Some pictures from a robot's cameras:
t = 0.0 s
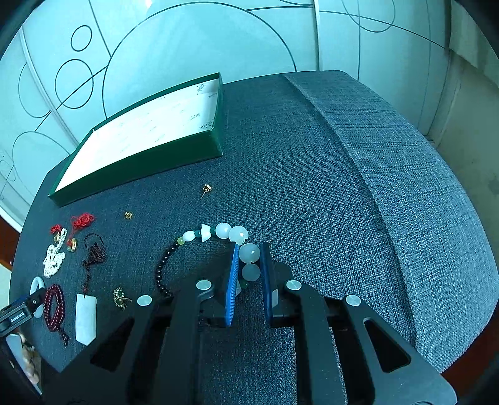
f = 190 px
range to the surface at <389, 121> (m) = 0.194
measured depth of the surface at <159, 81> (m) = 0.342
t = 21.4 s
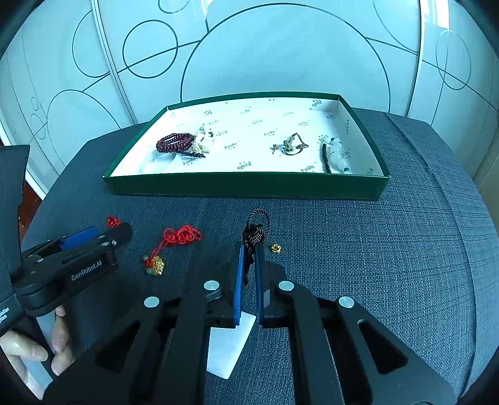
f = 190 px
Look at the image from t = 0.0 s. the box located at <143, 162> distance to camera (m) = 0.185
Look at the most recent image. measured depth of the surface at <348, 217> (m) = 0.163
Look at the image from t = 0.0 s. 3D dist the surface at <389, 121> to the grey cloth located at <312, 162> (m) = 0.154
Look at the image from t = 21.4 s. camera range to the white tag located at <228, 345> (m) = 0.107
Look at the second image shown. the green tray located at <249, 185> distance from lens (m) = 0.177
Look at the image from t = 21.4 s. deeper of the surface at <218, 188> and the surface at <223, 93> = surface at <223, 93>
